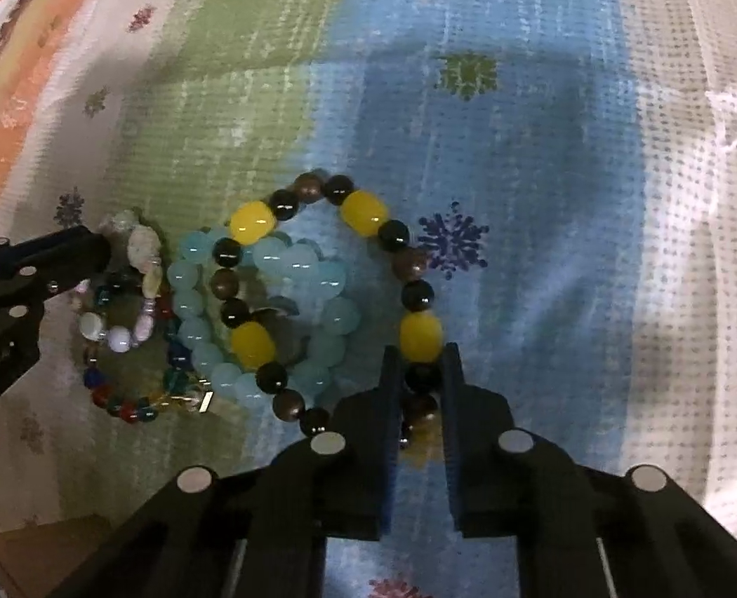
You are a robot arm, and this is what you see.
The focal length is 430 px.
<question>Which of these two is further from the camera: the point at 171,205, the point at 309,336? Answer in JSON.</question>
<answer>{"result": "point at 171,205"}</answer>
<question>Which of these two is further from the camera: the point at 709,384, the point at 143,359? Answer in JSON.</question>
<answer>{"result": "point at 143,359"}</answer>
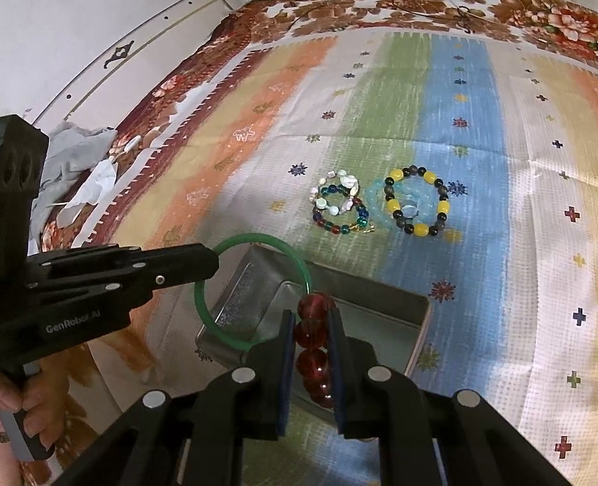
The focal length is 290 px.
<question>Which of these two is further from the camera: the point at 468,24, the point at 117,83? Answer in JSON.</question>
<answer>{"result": "point at 117,83"}</answer>
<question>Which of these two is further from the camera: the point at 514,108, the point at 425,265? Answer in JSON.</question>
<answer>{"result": "point at 514,108"}</answer>
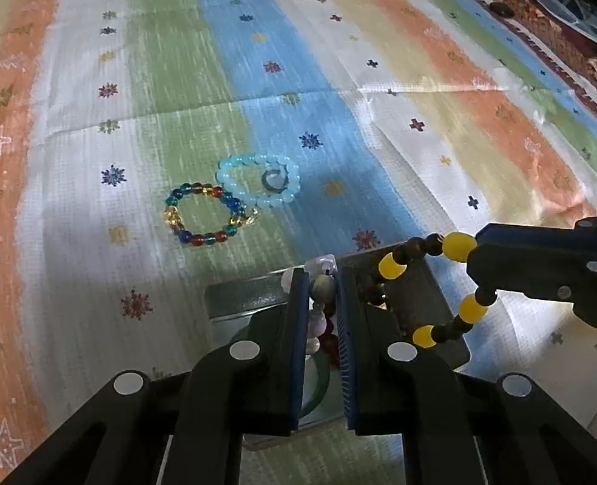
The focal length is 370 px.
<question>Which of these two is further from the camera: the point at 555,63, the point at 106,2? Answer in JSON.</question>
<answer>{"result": "point at 555,63"}</answer>
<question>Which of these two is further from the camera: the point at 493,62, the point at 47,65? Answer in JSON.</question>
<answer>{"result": "point at 493,62"}</answer>
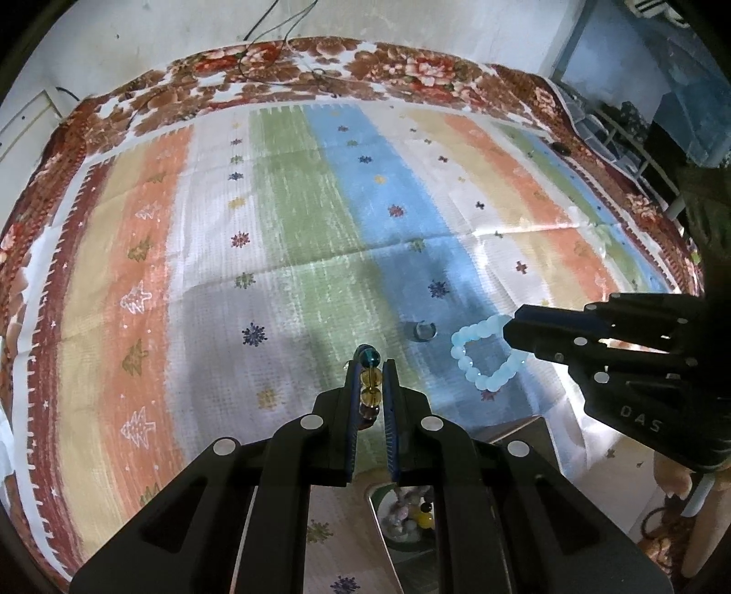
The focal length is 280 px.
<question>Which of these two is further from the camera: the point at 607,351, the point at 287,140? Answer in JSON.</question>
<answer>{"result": "point at 287,140"}</answer>
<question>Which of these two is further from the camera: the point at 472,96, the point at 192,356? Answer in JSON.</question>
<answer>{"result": "point at 472,96"}</answer>
